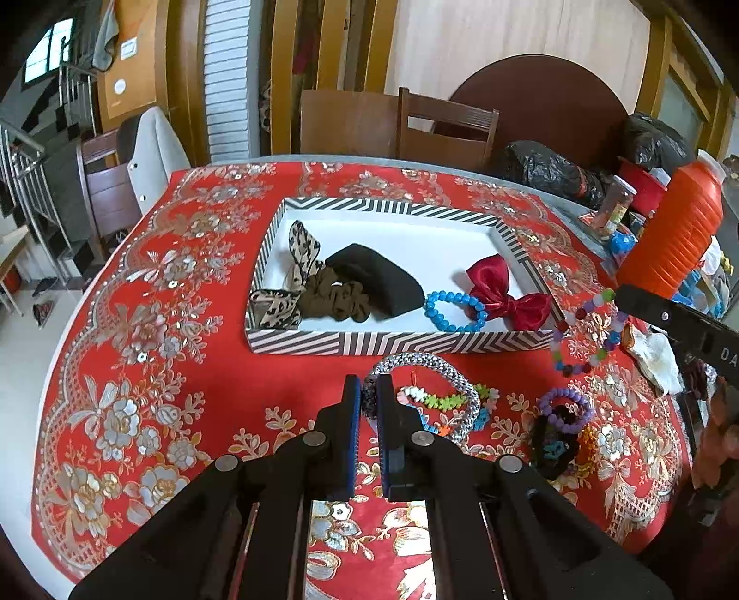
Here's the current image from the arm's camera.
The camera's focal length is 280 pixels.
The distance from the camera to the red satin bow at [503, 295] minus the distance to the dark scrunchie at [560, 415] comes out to 8.9 cm.
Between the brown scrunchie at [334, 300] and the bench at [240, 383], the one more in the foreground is the bench.
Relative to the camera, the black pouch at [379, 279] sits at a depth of 27.2 cm.
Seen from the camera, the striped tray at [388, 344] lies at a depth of 23.8 cm.
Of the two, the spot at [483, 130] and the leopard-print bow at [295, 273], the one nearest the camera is the leopard-print bow at [295, 273].
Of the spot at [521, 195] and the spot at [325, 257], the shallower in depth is the spot at [325, 257].
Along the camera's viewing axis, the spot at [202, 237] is 34.6 cm out.
